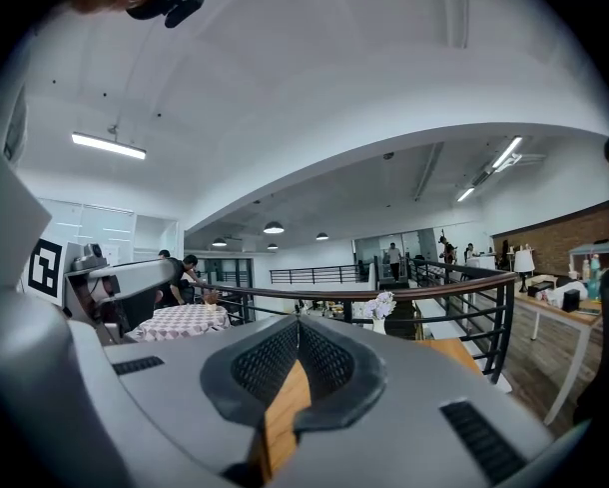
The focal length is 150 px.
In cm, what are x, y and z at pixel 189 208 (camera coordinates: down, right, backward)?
(-81.4, -263.3, -289.7)

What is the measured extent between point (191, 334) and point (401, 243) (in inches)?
263.59

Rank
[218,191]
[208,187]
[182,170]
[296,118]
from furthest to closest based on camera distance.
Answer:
[182,170]
[208,187]
[218,191]
[296,118]

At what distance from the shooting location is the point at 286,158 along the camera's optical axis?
149.7cm

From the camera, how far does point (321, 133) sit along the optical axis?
130.2cm

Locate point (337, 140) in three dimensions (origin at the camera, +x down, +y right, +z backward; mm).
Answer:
(-941, 309, -1205)

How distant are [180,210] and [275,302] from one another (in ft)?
17.211

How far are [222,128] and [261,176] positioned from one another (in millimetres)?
1653

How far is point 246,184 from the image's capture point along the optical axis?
1800 millimetres

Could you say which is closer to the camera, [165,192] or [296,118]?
[296,118]

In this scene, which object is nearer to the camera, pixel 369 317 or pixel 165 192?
pixel 369 317

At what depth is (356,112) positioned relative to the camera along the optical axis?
44.53 inches

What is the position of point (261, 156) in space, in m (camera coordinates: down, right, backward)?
(-1.117, -0.549, -1.726)

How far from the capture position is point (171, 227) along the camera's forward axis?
2852 mm

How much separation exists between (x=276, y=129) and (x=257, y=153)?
0.401 meters

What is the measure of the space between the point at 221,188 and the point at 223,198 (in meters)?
0.241

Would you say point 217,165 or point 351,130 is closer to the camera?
point 351,130

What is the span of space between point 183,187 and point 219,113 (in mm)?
1945

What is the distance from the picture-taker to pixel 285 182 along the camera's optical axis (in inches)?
62.08

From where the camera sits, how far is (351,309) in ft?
3.670

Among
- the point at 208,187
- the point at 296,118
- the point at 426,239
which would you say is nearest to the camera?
the point at 296,118

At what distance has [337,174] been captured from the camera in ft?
12.167

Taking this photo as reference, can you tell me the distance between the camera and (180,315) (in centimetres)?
128.5
